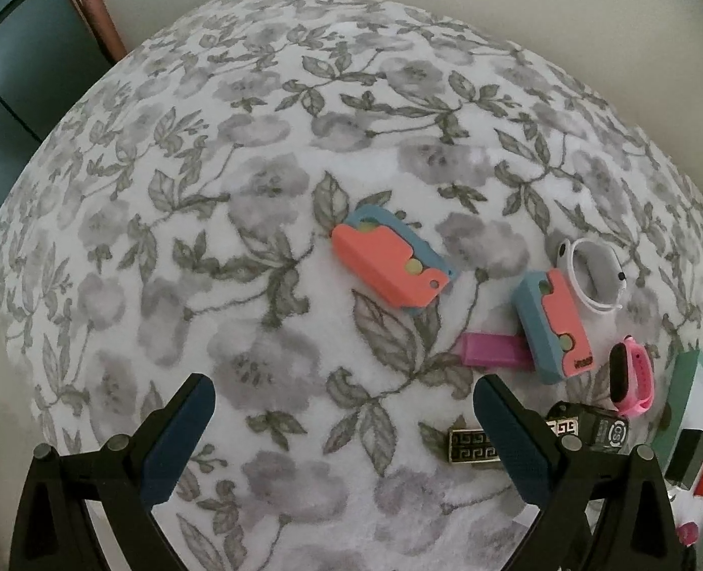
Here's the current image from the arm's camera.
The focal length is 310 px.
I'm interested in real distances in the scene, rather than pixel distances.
How much is the distance from point x=538, y=106 to point x=587, y=385? -> 26.3 centimetres
Kindly provide the distance between point x=270, y=416 and point x=581, y=152. -> 34.2 centimetres
closest to cam between point x=538, y=106 and point x=587, y=385? -> Point x=587, y=385
Tell me how far into the scene point x=270, y=416 sits, measured from the camera. -> 16.6 centimetres
How much greater is the camera distance to point x=581, y=152 than to point x=294, y=398? -> 5.0 centimetres
Find the depth of point x=84, y=322. -> 18.5 centimetres
What's the range from the camera to point x=95, y=255? -> 20.3 centimetres
how far point x=95, y=255 from point x=84, y=322 -> 6.0 centimetres
